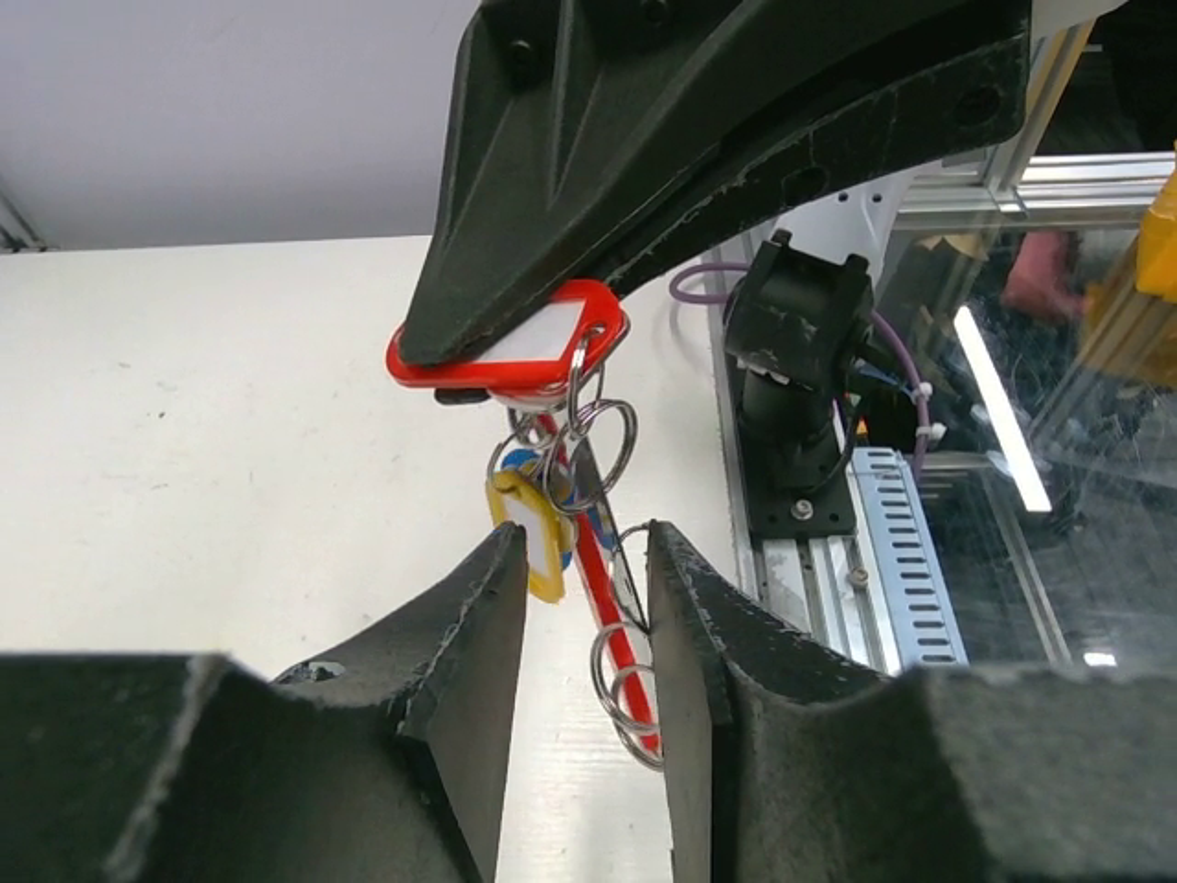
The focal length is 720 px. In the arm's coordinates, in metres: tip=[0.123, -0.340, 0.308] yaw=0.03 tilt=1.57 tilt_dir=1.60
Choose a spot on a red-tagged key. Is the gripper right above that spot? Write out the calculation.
Red-tagged key: pixel (528, 359)
Where the gripper would land: (630, 839)
Gap right in the picture ≈ -0.008 m
Gap up in the picture ≈ 0.010 m
Picture right, in the arm's axes = (cos(yaw), sin(yaw)) = (cos(0.03), sin(0.03)) = (1.000, 0.030)
Picture up, in the arm's axes = (-sin(yaw), cos(yaw)) = (-0.030, 1.000)
Move = gap right × picture right + gap up × picture up = -0.008 × (1.000, 0.030) + 0.010 × (-0.030, 1.000) = (-0.008, 0.010) m
Target = tip + move = (0.123, -0.340) + (-0.008, 0.010) = (0.115, -0.330) m
Distance to move = √((-0.008)² + 0.010²) = 0.013 m
Lined up (within 0.02 m)? 0.013 < 0.02, so yes
